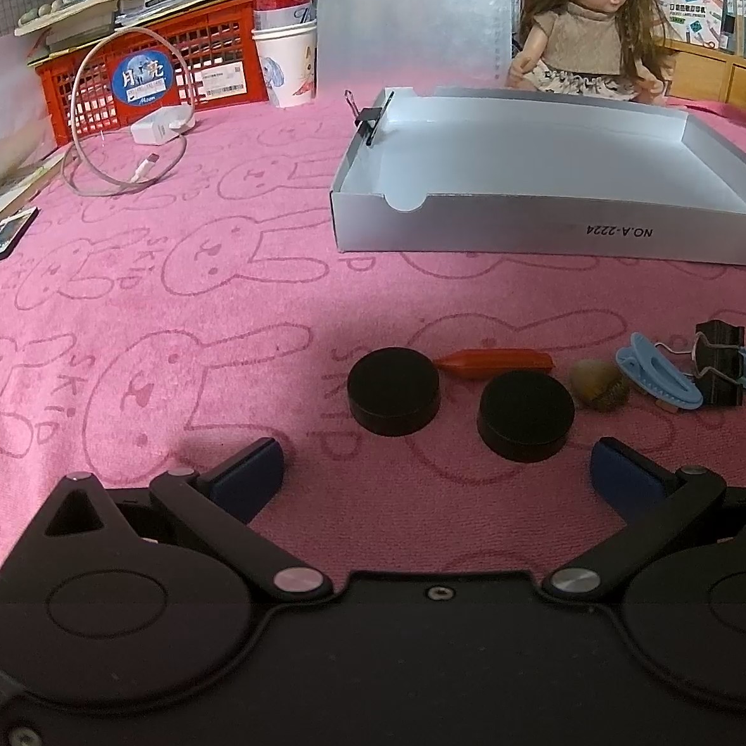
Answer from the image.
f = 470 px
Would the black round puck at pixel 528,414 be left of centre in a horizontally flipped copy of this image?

Yes

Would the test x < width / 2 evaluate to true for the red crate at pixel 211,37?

Yes

